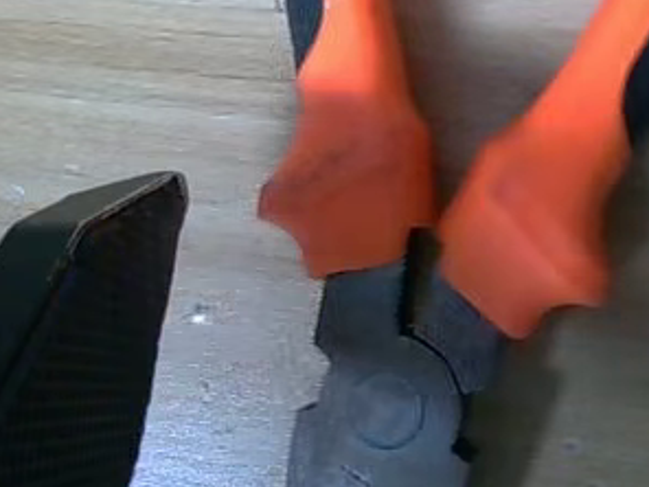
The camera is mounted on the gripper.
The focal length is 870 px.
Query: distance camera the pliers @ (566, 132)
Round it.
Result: 0.10 meters
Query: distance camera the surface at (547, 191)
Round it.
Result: 0.10 meters
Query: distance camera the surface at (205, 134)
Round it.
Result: 0.12 meters
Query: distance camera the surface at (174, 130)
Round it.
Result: 0.13 meters
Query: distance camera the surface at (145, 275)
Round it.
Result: 0.09 meters
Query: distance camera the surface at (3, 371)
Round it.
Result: 0.06 meters
